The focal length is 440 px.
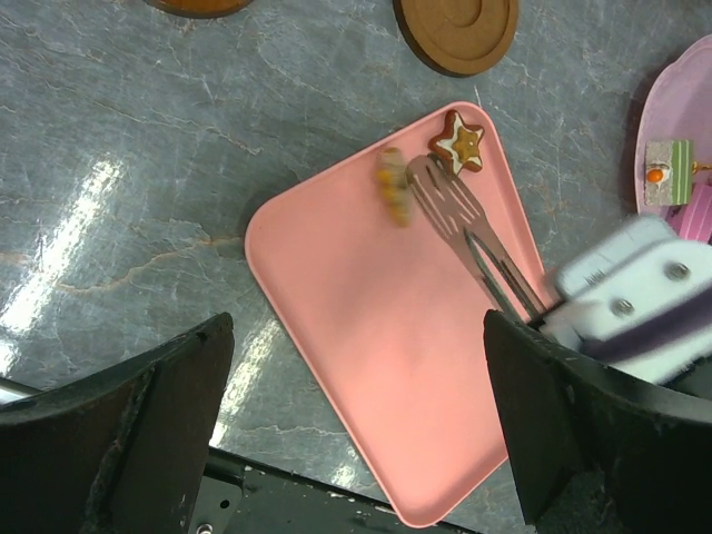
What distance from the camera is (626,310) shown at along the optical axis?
0.431 ft

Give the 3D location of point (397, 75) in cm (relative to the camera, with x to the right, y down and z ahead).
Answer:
(2.6, -14.2, 31.9)

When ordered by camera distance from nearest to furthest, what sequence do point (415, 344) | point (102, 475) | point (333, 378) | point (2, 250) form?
point (102, 475) → point (2, 250) → point (333, 378) → point (415, 344)

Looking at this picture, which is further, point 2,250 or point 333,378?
point 333,378

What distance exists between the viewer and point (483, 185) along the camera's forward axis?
362mm

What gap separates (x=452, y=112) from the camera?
0.332 meters

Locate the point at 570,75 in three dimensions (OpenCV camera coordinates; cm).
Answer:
(18.9, -17.6, 39.2)

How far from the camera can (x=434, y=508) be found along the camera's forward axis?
0.379 m

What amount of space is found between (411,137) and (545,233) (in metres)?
0.168

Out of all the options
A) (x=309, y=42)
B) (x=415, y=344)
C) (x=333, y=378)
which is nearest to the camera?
(x=309, y=42)

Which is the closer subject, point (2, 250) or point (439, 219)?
point (2, 250)

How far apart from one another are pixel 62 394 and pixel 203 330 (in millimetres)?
45

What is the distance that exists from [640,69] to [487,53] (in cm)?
20.5

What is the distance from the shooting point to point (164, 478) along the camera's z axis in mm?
99

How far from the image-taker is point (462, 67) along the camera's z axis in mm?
331

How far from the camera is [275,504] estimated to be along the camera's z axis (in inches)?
12.57

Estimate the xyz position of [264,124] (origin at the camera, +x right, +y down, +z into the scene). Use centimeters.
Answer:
(-6.4, -9.4, 28.3)

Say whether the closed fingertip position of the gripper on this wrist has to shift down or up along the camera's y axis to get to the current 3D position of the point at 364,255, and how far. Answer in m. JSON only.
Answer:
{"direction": "up", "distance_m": 0.029}

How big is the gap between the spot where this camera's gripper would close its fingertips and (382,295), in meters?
0.186

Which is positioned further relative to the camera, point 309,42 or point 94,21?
point 309,42

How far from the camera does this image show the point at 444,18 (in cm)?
32.2

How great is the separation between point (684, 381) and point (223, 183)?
0.253 meters

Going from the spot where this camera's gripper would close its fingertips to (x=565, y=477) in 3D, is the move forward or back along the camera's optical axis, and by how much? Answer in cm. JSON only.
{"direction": "back", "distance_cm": 6.1}

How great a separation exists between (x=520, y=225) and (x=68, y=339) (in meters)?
0.342

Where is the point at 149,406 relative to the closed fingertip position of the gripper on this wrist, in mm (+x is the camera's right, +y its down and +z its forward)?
(-44, 10, -56)

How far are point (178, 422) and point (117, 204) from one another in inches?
7.55

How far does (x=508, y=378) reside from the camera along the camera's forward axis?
12.2 cm
